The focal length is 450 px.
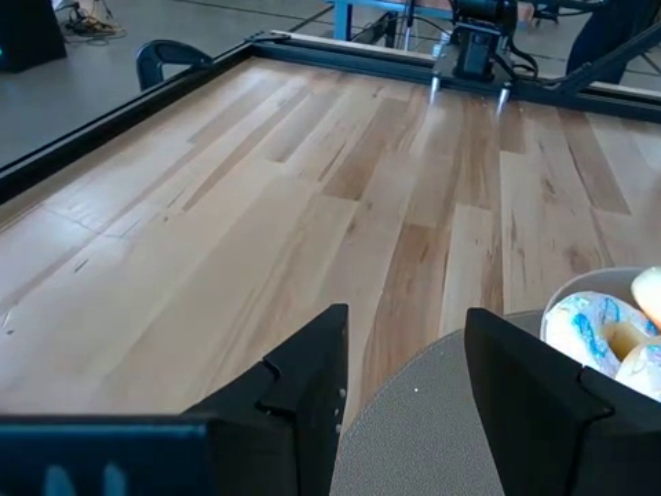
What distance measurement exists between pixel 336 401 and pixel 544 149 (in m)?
0.54

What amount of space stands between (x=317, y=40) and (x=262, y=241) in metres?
0.57

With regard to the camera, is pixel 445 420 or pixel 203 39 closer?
pixel 445 420

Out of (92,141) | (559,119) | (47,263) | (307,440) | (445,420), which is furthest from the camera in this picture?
(559,119)

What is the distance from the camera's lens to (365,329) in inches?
11.52

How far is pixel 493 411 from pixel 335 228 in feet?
0.99

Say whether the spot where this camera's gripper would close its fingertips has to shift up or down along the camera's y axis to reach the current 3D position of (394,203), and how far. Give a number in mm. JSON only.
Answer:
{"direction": "up", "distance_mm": 62}

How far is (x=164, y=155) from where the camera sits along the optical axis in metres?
0.47

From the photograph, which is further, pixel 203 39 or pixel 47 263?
pixel 203 39

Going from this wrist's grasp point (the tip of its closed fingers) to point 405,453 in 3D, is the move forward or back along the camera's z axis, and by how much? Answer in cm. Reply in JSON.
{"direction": "forward", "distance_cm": 11.8}

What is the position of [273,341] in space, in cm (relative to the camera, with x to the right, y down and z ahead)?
(-3.5, 5.8, 28.5)

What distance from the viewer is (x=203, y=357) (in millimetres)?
275

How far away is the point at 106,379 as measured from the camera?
0.858ft

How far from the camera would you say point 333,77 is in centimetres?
69.8

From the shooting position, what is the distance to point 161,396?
0.25 metres

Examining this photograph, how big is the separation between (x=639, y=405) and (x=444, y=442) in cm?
19.1

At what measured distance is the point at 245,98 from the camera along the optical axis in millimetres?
608

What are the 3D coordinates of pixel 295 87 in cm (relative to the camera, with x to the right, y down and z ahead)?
(-4.9, -23.1, 65.3)

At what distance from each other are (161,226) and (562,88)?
2.019 feet

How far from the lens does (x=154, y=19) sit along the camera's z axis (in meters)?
4.01

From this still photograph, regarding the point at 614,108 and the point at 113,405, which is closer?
the point at 113,405

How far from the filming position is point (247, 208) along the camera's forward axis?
0.40 meters

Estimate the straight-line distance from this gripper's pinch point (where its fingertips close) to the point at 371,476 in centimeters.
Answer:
14.3

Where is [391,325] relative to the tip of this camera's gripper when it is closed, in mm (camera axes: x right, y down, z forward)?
(20, 32, 189)

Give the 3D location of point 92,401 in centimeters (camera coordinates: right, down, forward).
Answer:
(-12.6, 8.2, 25.0)

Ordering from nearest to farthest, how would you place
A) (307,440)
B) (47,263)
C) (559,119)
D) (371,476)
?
1. (307,440)
2. (371,476)
3. (47,263)
4. (559,119)

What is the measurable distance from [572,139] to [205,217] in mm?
472
